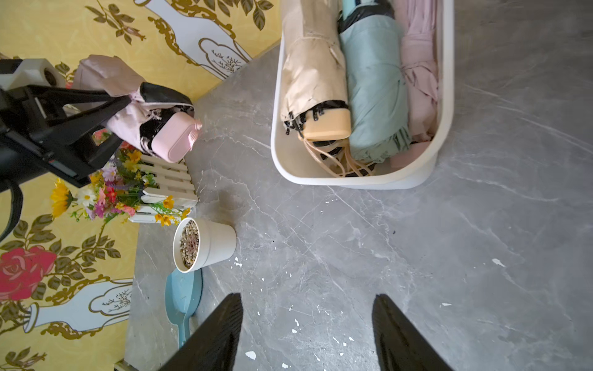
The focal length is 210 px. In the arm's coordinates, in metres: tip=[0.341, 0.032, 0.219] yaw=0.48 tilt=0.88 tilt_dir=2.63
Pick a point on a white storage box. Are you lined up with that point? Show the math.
White storage box: at (297, 166)
Going straight down, the gripper lands at: (394, 265)
Gap right in the image ≈ -0.073 m
Gap up in the image ≈ 0.103 m
Image right, in the arm's axes = (cos(yaw), sin(yaw)) = (cos(0.48), sin(0.48)) = (0.887, 0.462)
Image up, in the arm's axes = (-sin(yaw), cos(yaw)) = (-0.462, 0.887)
Move = gap right · image right + gap up · image up = -0.073 · (0.887, 0.462) + 0.103 · (-0.462, 0.887) = (-0.112, 0.058) m
New position = tip + move = (0.341, 0.032) + (-0.112, 0.058) = (0.229, 0.090) m
Distance to move = √((-0.112)² + 0.058²) = 0.126 m
Lined up (within 0.02 m)? 0.126 ≥ 0.02, so no
